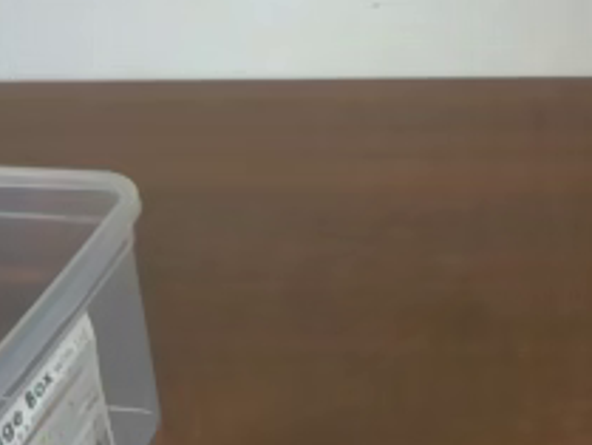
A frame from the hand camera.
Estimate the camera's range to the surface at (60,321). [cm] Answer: 27.7cm
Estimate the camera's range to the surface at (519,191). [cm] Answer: 48.6cm
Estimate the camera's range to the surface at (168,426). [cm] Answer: 37.1cm
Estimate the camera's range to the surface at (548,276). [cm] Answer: 41.7cm
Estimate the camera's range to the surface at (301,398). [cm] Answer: 37.3cm
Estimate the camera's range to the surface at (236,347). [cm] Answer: 40.8cm
